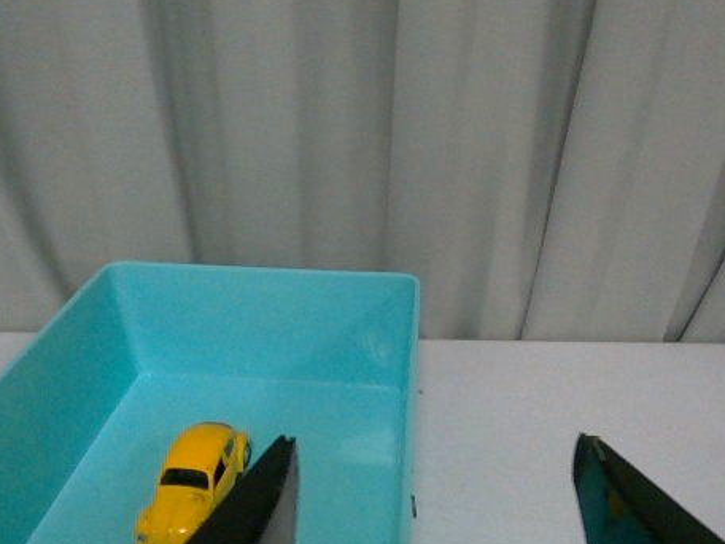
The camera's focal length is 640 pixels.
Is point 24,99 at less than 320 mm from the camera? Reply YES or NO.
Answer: NO
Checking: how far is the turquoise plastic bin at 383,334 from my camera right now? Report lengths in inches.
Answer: Roughly 19.2 in
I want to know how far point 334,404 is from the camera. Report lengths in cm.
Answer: Roughly 49.3 cm
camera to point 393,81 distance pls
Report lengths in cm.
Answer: Roughly 46.1 cm
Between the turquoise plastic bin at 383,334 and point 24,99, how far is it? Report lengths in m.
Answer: Roughly 0.320 m
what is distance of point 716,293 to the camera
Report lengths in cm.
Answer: Roughly 54.5 cm
